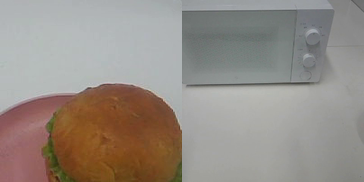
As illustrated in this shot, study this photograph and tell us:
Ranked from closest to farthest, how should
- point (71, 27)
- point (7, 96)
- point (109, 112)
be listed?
point (109, 112)
point (7, 96)
point (71, 27)

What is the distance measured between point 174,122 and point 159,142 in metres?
0.03

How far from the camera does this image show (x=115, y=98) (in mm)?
346

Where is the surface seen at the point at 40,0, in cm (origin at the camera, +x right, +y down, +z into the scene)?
(-6.6, -11.9, 59.1)

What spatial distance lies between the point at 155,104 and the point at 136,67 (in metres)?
0.16

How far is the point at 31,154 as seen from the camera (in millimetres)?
414

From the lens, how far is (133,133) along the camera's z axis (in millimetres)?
328

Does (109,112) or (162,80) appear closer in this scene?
(109,112)

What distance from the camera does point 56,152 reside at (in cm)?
34.6

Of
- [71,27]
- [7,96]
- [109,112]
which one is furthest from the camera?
[71,27]

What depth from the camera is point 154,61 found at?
20.38 inches

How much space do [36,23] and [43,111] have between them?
16.1 centimetres

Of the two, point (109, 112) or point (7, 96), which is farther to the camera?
point (7, 96)

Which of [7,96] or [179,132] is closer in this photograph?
[179,132]

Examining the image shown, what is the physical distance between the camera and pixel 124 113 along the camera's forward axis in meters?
0.34

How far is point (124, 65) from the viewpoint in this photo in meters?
0.51

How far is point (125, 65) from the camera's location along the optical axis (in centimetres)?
51.3

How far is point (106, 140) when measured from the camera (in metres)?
0.33

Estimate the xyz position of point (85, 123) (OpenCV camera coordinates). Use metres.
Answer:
(-0.004, 0.024, 0.334)

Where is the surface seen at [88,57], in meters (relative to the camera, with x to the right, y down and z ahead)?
(-0.003, -0.038, 0.520)

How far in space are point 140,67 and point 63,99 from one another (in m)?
0.11

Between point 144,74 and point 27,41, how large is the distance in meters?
0.14

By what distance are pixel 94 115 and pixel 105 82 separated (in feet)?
0.53
